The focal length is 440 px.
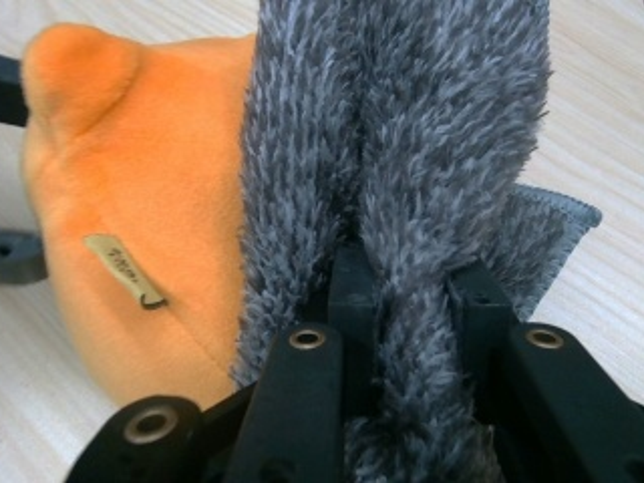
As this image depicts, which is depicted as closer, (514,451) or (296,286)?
(514,451)

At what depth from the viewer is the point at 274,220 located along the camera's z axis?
9.3 centimetres

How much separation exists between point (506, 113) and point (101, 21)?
283 millimetres

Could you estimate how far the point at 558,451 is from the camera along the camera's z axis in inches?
1.96

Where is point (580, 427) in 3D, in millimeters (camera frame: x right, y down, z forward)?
(31, 22, 49)

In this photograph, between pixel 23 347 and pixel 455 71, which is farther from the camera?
pixel 23 347

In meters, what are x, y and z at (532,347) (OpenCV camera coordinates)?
(0.034, 0.017, 0.067)

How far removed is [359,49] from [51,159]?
0.10 meters

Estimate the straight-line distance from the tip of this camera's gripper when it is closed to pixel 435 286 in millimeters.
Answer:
27

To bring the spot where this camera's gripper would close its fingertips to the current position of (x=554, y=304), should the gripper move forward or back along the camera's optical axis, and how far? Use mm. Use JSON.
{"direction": "forward", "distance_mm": 80}

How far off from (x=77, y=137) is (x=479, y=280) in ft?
0.38

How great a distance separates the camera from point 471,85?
8.2 cm

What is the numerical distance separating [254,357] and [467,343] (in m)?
0.05

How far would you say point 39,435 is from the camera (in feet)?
0.61

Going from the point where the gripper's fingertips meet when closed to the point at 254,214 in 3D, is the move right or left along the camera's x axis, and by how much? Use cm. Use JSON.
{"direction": "left", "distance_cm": 3.4}

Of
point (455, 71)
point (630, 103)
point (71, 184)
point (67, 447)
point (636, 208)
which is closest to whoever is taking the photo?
point (455, 71)

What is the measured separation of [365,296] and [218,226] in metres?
0.06

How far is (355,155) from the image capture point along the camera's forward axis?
3.65 inches

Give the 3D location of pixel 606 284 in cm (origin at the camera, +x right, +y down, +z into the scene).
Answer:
(13.4, 2.0, 19.3)

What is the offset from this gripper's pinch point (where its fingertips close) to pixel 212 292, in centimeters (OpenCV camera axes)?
(-5.0, 0.6, 1.5)

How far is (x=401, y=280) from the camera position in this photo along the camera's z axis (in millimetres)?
84

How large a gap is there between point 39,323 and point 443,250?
0.638 feet

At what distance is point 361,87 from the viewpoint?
0.09 meters

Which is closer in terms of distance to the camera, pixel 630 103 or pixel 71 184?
pixel 71 184

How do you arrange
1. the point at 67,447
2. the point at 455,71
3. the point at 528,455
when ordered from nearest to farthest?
the point at 528,455
the point at 455,71
the point at 67,447

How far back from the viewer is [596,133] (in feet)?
0.74

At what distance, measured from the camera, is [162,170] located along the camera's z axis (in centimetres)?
13.3
